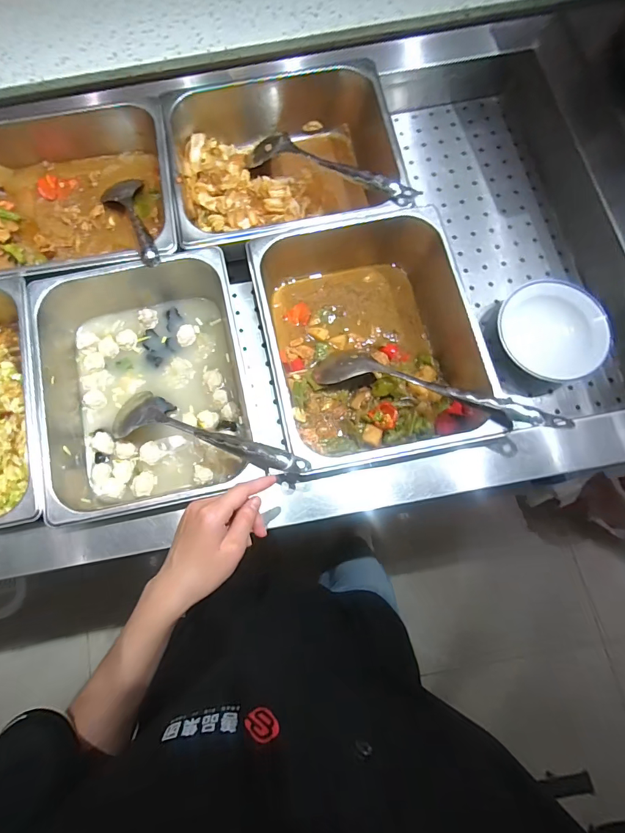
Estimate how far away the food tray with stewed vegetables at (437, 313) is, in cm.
54.4
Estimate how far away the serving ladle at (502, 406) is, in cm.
49.8
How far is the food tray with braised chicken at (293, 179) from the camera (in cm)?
60.7
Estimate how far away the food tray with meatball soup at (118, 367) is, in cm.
53.6
